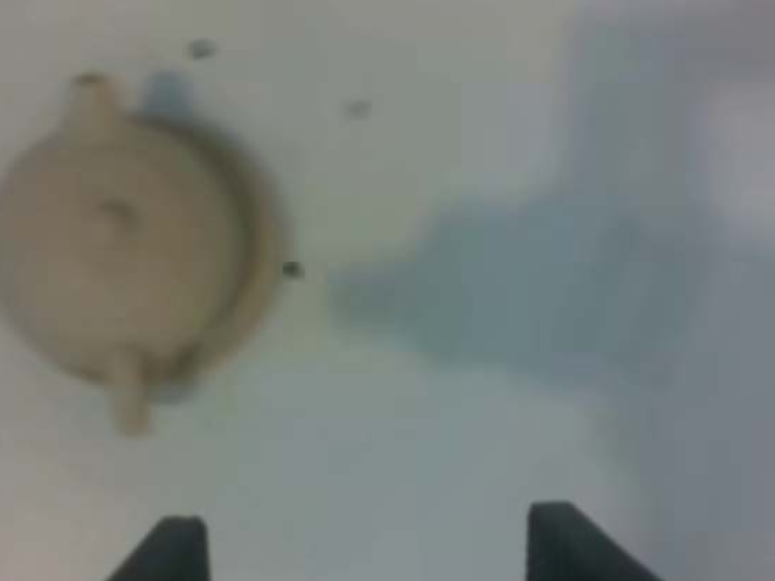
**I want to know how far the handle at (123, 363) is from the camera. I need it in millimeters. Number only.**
290

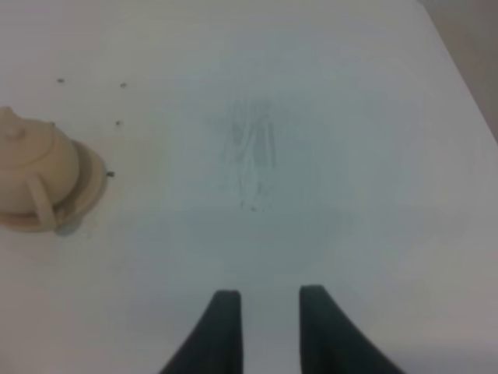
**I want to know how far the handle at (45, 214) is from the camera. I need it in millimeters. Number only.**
384

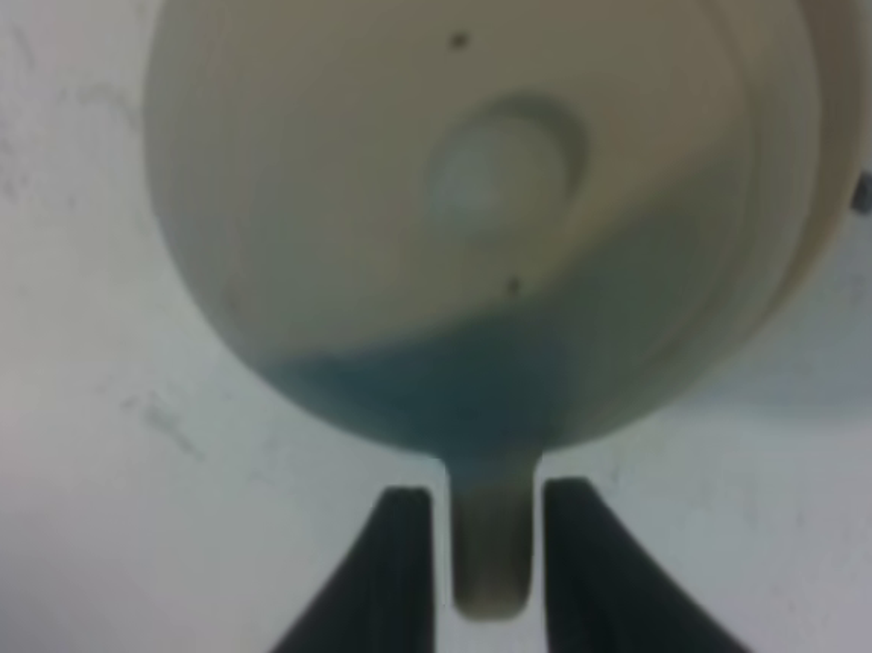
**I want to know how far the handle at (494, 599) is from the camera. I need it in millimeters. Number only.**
134

